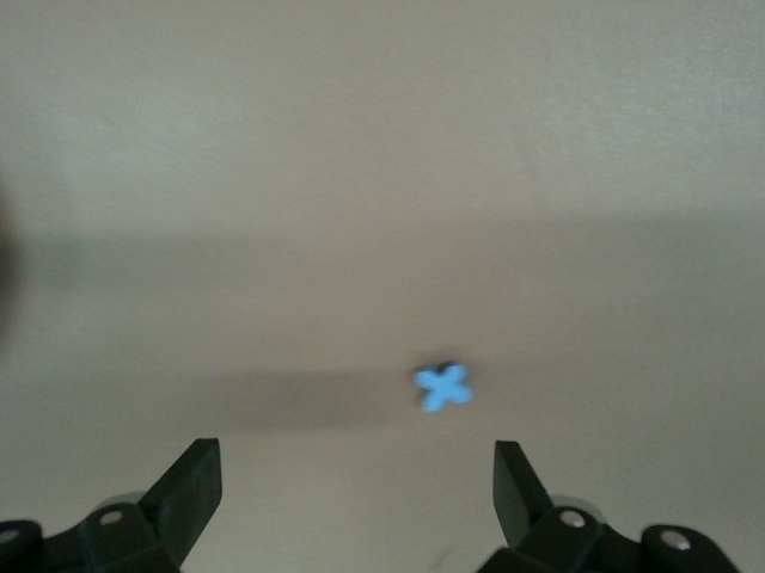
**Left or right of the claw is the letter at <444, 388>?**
Going by the photo, right.

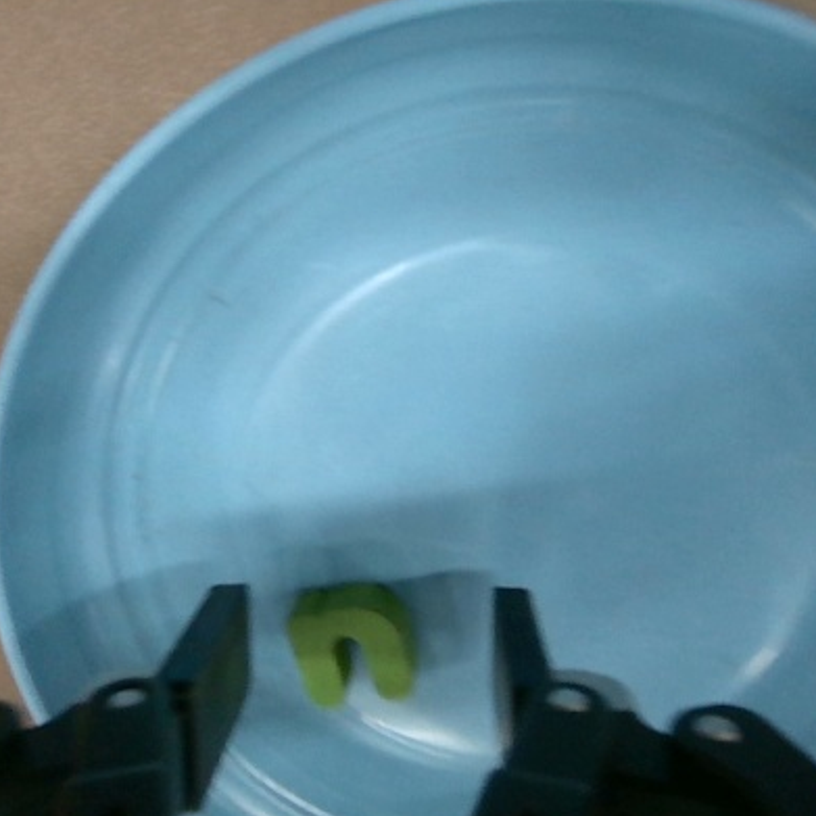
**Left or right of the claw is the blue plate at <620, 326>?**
Going by the photo, right.

